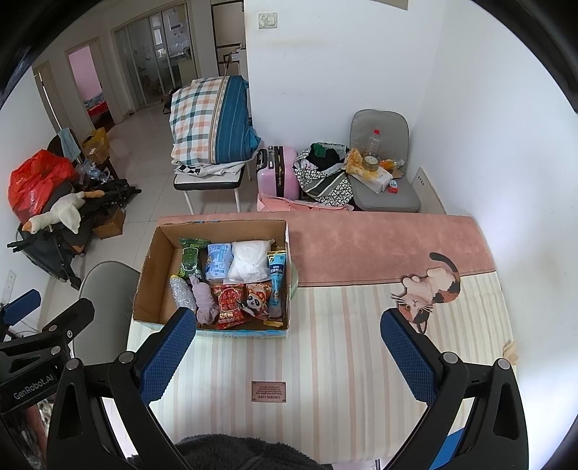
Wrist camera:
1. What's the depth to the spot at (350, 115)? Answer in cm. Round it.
113
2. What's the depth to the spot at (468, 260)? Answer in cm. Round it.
59
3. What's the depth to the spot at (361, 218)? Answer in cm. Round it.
68
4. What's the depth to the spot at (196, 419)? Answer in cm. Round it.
36
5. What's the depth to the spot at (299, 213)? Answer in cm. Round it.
69
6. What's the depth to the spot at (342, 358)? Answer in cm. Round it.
47
